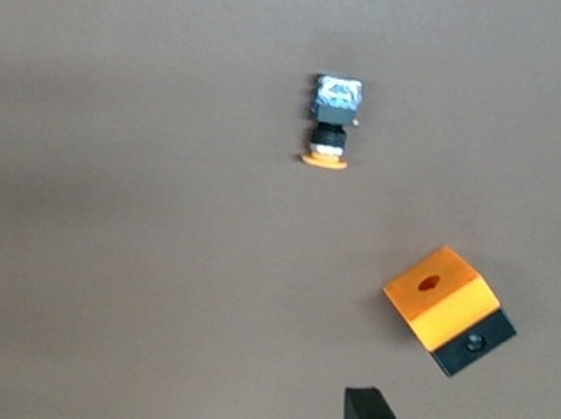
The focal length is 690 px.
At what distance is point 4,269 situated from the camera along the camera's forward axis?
1.978ft

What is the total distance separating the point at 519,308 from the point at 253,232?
0.872 ft

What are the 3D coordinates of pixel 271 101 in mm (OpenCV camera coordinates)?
(-9, -94, 594)

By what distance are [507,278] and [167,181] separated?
331mm

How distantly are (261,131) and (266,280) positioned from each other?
0.140 m

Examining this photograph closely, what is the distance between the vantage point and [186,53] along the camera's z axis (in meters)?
0.570

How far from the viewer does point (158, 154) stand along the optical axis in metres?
0.593

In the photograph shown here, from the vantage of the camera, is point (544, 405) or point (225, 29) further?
point (544, 405)

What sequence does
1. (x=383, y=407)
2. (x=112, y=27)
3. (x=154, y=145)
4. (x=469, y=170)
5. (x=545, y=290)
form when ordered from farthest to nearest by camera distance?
(x=545, y=290), (x=469, y=170), (x=154, y=145), (x=112, y=27), (x=383, y=407)

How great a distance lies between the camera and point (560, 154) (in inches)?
25.53

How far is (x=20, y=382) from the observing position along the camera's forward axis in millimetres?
639

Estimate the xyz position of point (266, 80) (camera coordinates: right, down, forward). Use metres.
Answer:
(-0.013, -0.112, 0.588)

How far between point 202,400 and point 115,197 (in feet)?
0.721

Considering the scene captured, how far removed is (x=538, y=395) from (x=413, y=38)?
376 millimetres

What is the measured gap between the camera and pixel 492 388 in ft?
2.338

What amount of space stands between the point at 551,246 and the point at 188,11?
398 mm

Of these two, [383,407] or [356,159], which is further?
[356,159]

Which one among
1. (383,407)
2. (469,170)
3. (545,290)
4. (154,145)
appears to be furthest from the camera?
(545,290)

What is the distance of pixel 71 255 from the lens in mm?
609

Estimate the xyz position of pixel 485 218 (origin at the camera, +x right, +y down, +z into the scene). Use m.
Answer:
(0.185, 0.007, 0.657)

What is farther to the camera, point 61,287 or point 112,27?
point 61,287

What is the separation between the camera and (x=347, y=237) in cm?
64.3

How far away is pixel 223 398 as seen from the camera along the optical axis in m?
0.675
